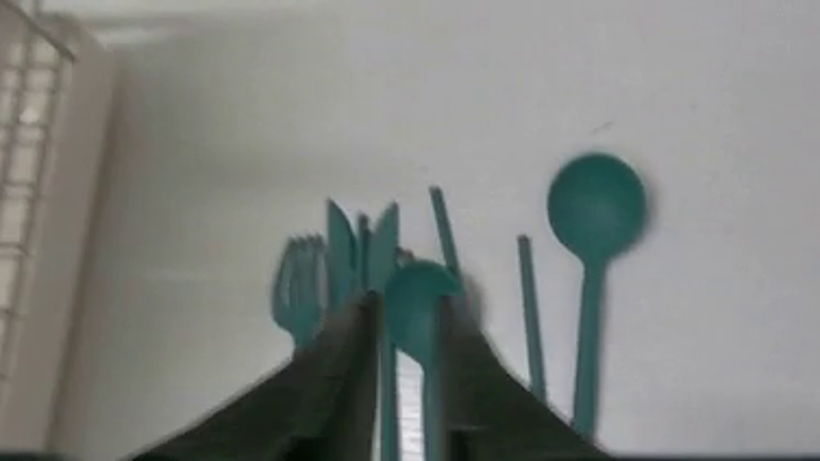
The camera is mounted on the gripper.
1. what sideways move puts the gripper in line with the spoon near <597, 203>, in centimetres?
Right: 7.3 cm
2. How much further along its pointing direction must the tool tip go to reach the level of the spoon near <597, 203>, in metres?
Approx. 0.157 m
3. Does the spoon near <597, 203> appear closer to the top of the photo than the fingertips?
Yes
